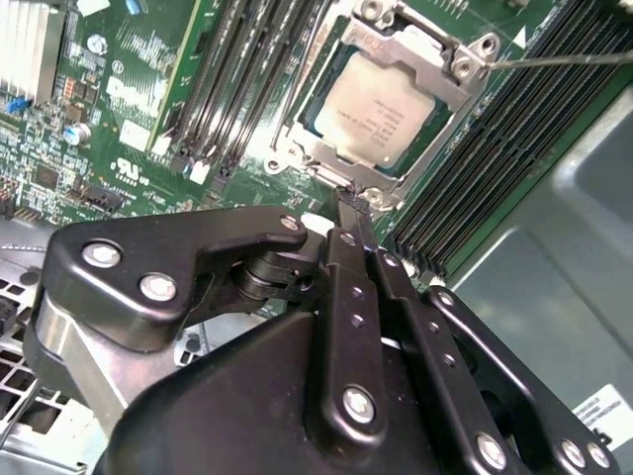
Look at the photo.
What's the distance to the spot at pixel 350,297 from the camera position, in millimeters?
Around 93 mm.
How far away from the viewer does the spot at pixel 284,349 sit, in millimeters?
The spot at pixel 284,349 sits about 77 mm away.
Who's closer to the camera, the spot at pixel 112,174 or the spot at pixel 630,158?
That would be the spot at pixel 630,158.
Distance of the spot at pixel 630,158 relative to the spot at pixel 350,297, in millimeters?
My estimate is 146 mm.
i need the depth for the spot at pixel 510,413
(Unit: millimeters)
That's 98 mm.
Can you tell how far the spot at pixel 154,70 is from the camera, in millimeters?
Roughly 176 mm from the viewpoint.
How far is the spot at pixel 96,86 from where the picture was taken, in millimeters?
It's roughly 180 mm from the lens.
